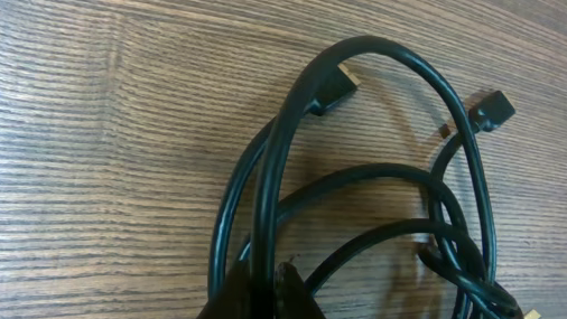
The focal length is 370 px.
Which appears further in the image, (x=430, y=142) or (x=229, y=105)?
(x=430, y=142)

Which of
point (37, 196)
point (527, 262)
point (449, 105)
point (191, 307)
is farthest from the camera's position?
point (527, 262)

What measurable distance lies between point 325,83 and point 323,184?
0.131 ft

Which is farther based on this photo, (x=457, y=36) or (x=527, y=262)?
(x=527, y=262)

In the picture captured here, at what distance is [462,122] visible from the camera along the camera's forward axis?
0.554 feet

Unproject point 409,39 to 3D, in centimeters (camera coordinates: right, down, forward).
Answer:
(5.9, -5.6, 17.1)

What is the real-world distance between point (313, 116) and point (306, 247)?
0.176 ft

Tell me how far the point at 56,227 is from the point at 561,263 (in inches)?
10.68

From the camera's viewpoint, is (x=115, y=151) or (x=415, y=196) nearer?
(x=115, y=151)

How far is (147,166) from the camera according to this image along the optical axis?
0.12 meters

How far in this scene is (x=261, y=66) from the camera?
5.48 inches

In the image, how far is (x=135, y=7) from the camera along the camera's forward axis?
0.389ft

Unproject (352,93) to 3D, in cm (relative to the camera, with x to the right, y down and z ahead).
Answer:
(2.9, -2.8, 15.4)

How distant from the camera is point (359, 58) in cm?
15.9

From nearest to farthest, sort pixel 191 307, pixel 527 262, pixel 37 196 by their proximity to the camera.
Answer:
pixel 37 196 → pixel 191 307 → pixel 527 262

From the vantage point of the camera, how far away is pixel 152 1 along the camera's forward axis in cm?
12.1

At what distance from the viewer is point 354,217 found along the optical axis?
0.524 feet

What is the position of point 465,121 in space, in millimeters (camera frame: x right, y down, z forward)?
(83, -17, 169)

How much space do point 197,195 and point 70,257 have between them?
0.04m

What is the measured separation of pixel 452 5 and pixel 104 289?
198 millimetres

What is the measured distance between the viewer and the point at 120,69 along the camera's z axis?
11.7 centimetres

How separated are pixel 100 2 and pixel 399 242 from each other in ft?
0.51

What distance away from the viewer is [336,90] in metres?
0.15
